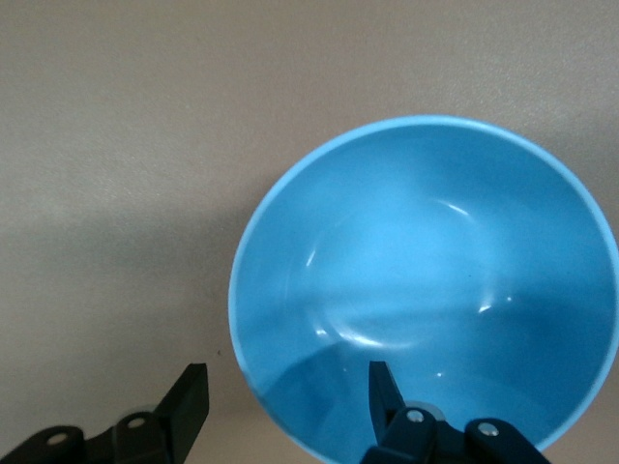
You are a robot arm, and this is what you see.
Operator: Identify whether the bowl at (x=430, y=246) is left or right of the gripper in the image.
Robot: right
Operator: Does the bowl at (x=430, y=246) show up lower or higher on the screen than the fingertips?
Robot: higher
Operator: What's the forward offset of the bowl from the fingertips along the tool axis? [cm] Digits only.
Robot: 1.0
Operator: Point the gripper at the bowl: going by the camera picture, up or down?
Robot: up
